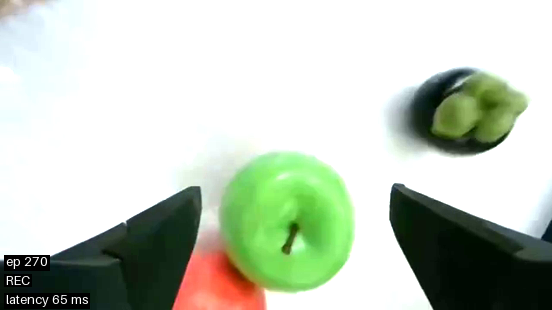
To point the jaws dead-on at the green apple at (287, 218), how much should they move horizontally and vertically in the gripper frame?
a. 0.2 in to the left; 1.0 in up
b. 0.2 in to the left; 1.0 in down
b
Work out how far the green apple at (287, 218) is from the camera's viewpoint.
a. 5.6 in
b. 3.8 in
a
